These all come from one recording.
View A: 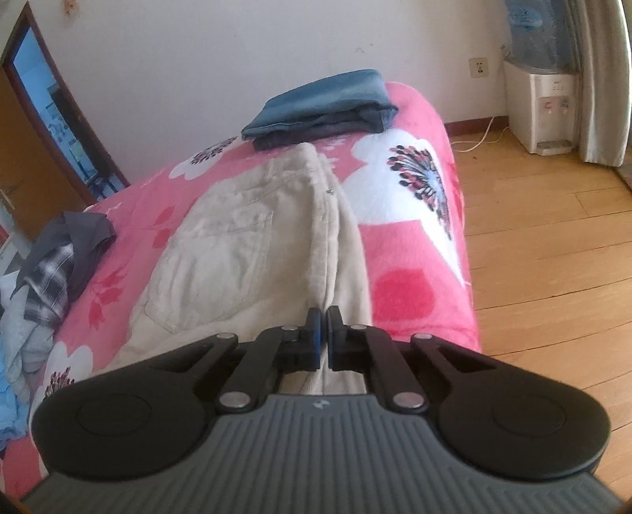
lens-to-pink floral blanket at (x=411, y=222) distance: 24.0 centimeters
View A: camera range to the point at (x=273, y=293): 18.6 centimeters
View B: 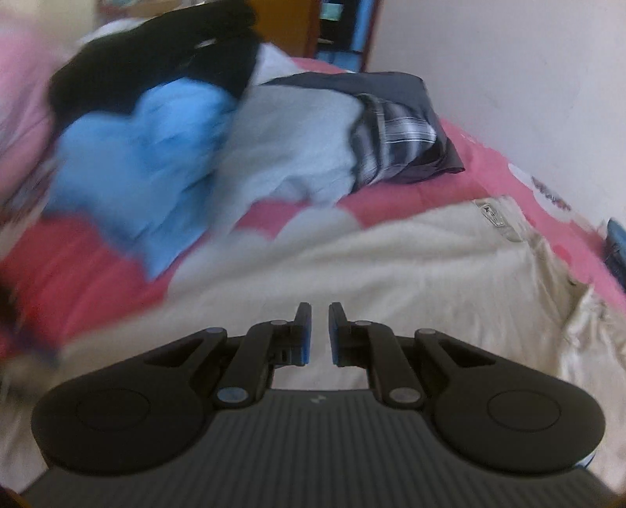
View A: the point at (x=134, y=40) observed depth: 102.5 centimeters
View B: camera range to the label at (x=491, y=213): 33.9 centimeters
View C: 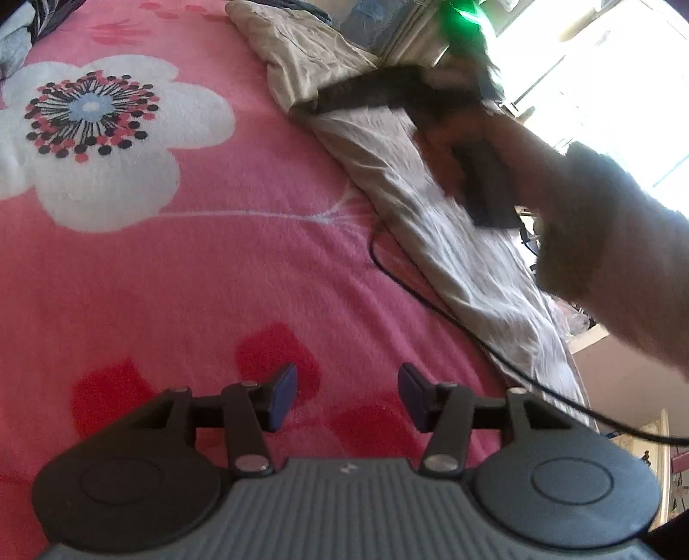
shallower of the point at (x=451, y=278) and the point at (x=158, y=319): the point at (x=158, y=319)
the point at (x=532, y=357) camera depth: 27.6 centimeters
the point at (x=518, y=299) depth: 31.4 centimeters
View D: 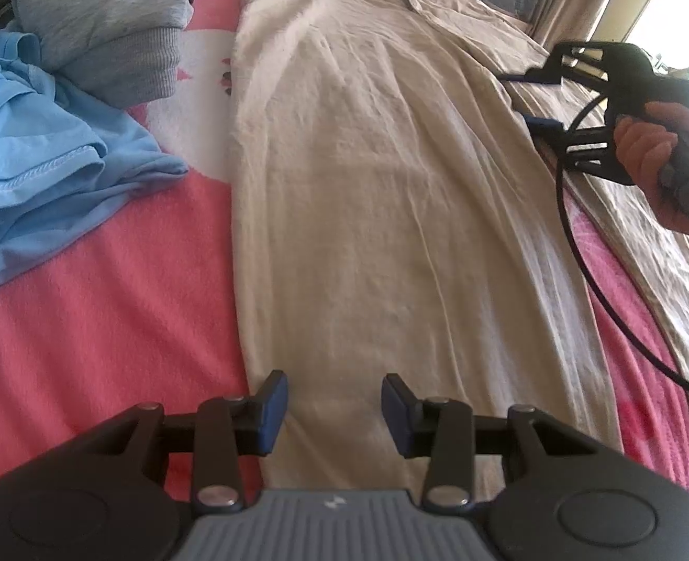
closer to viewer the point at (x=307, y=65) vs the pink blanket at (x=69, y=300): the pink blanket at (x=69, y=300)
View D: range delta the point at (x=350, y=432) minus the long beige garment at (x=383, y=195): -7.2 centimeters
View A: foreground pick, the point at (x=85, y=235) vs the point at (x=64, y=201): the point at (x=85, y=235)
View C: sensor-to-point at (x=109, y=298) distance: 12.4 centimeters
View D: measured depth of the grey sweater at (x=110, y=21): 16.5 centimeters
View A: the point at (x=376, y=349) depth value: 8.4 centimeters
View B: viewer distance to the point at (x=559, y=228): 36.3 centimeters
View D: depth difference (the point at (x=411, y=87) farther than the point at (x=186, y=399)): 15.5 centimeters
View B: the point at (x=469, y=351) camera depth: 7.5 centimeters
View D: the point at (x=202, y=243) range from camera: 18.2 centimeters
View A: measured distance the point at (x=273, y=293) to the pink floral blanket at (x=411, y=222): 12.9 centimeters
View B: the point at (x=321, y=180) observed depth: 27.2 centimeters
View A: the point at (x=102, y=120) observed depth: 140.2 centimeters
